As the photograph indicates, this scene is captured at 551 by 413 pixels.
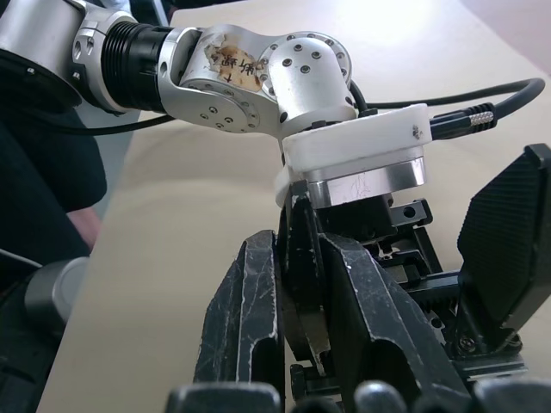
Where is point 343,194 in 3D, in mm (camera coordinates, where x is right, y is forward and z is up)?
(22, 115, 3)

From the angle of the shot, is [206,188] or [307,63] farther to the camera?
[206,188]

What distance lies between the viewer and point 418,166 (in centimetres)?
11.5

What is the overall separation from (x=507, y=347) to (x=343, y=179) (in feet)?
0.243

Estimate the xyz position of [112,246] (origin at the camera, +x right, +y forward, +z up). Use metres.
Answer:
(-0.114, 0.229, -0.030)

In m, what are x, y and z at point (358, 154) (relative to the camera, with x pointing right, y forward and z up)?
(0.026, 0.110, 0.016)

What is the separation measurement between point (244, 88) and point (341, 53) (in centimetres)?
5.9

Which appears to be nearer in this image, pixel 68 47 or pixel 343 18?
pixel 68 47

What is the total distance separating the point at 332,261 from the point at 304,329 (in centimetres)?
2.1

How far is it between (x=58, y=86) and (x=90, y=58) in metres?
0.033

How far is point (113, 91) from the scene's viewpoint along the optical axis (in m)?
0.224

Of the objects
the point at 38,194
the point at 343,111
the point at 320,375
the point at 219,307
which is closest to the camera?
the point at 219,307

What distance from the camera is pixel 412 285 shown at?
0.124 m

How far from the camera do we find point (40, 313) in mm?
324

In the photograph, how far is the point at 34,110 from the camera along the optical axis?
25.4 centimetres

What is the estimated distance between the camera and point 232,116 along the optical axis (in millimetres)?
213

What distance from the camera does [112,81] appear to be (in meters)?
0.218

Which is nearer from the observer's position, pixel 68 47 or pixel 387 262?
pixel 387 262

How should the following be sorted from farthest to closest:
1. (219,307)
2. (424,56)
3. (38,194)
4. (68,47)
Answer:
(38,194) > (424,56) > (68,47) > (219,307)

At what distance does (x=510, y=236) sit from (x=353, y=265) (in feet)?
0.147

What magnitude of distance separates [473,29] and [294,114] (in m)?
0.304

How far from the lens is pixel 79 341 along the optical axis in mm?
187

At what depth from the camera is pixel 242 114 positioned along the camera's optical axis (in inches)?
8.22
